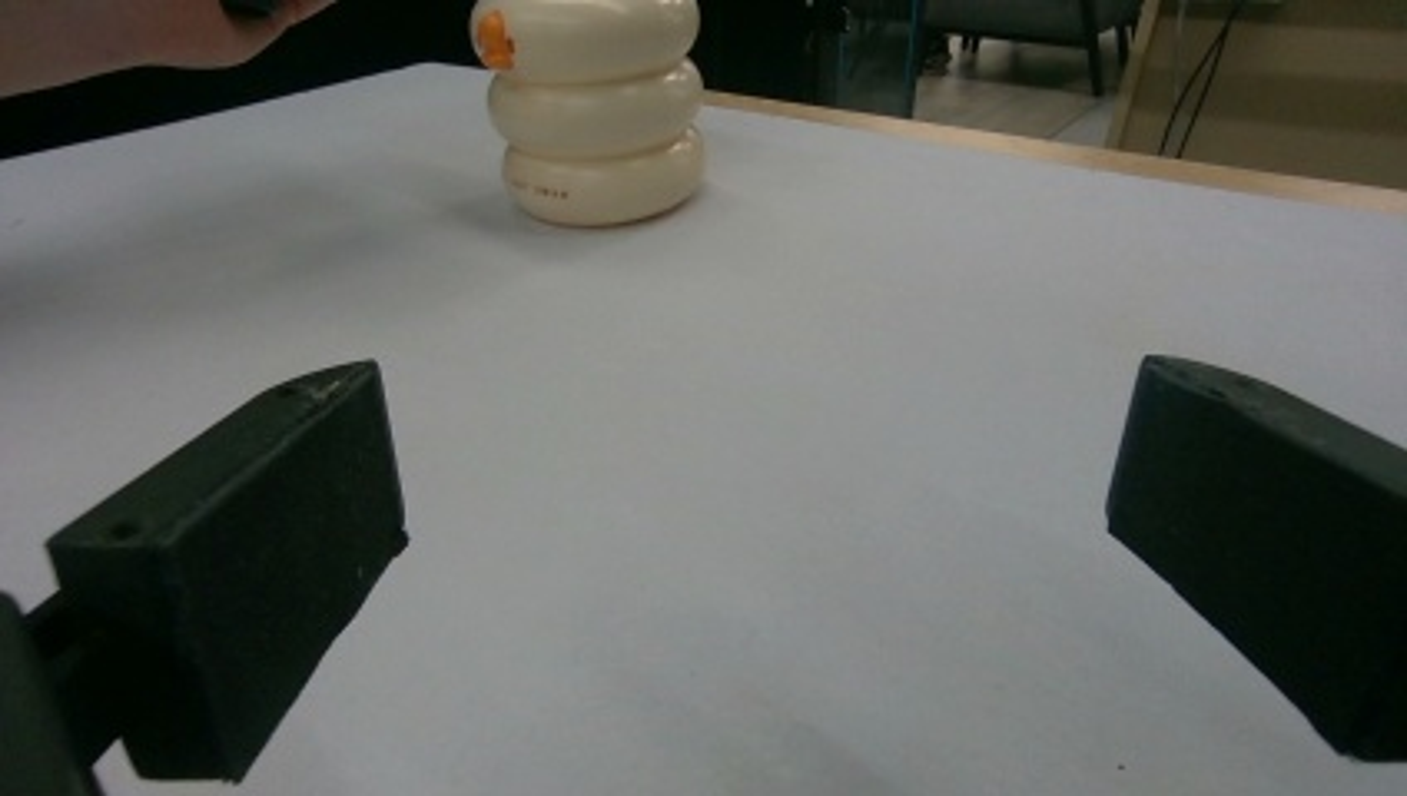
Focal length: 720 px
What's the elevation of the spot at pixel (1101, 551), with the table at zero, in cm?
around 0.0 cm
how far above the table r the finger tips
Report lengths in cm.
around 6.5 cm
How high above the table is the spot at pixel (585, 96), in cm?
around 6.1 cm
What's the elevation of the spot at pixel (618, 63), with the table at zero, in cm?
around 7.2 cm
